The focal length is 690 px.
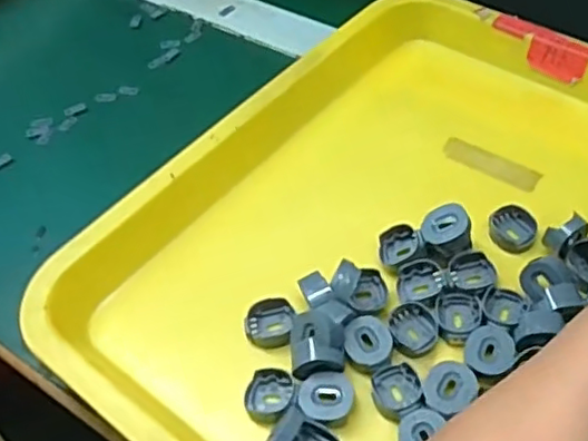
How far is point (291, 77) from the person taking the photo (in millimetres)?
486

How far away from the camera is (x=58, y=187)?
0.502 metres

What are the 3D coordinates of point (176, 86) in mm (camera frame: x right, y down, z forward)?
(-92, -107, 563)

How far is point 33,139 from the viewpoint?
53.0 centimetres

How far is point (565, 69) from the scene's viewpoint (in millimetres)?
478

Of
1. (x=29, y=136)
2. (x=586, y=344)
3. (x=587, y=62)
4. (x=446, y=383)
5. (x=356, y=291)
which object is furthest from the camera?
(x=29, y=136)

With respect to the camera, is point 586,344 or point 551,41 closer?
point 586,344

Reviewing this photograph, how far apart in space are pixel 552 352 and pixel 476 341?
82 millimetres

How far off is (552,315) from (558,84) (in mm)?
209

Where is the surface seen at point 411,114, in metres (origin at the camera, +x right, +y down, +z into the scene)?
(0.082, -0.074, 0.477)

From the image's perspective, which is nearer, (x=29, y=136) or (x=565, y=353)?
(x=565, y=353)

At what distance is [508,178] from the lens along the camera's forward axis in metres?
0.440

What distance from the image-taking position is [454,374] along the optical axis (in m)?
0.350

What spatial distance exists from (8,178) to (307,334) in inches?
10.47

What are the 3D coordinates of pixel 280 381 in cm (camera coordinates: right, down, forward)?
(-0.7, 8.5, 37.1)

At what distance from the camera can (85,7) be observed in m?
0.650

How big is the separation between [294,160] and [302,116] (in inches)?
1.24

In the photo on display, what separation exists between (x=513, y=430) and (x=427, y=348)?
122 millimetres

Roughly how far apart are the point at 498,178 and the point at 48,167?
31.5 centimetres

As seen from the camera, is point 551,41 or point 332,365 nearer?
point 332,365

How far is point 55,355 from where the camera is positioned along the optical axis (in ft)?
1.233

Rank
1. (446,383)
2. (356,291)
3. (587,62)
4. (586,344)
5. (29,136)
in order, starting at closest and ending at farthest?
1. (586,344)
2. (446,383)
3. (356,291)
4. (587,62)
5. (29,136)

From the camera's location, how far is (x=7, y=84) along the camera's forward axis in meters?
0.589
